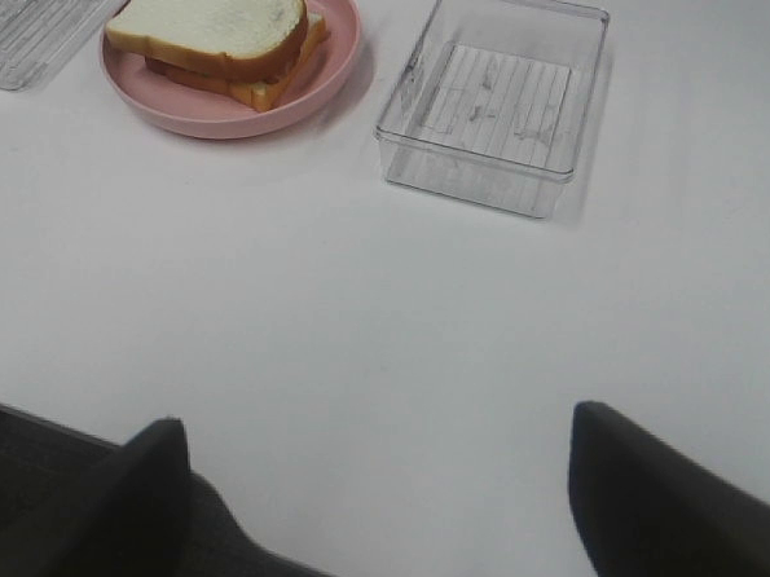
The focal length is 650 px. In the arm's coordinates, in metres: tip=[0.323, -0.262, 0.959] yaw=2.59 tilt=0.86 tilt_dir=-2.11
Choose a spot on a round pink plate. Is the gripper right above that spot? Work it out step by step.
Round pink plate: pixel (179, 109)
Going straight down, the gripper lands at: (364, 569)
Offset right in the image ≈ -0.143 m
Offset up in the image ≈ 0.332 m
Image right, in the arm's axes = (cos(yaw), sin(yaw)) = (cos(2.59), sin(2.59)) = (-0.852, 0.524)
Image up, in the arm's axes = (-sin(yaw), cos(yaw)) = (-0.524, -0.852)
Move = offset right * image right + offset up * image up = -0.143 * (-0.852, 0.524) + 0.332 * (-0.524, -0.852) = (-0.052, -0.358) m
New position = tip + move = (0.323, -0.262) + (-0.052, -0.358) = (0.271, -0.620) m
Distance to move = sqrt((-0.052)^2 + (-0.358)^2) = 0.362 m
Lined up (within 0.02 m)? 0.362 >= 0.02, so no
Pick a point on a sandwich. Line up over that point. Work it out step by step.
Sandwich: pixel (242, 51)
Going straight down, the gripper lands at: (364, 569)
Offset right in the image ≈ -0.087 m
Offset up in the image ≈ 0.342 m
Image right, in the arm's axes = (cos(yaw), sin(yaw)) = (cos(2.59), sin(2.59)) = (-0.852, 0.524)
Image up, in the arm's axes = (-sin(yaw), cos(yaw)) = (-0.524, -0.852)
Move = offset right * image right + offset up * image up = -0.087 * (-0.852, 0.524) + 0.342 * (-0.524, -0.852) = (-0.105, -0.337) m
New position = tip + move = (0.323, -0.262) + (-0.105, -0.337) = (0.218, -0.599) m
Distance to move = sqrt((-0.105)^2 + (-0.337)^2) = 0.353 m
Lined up to begin with (within 0.02 m)? 0.353 >= 0.02, so no
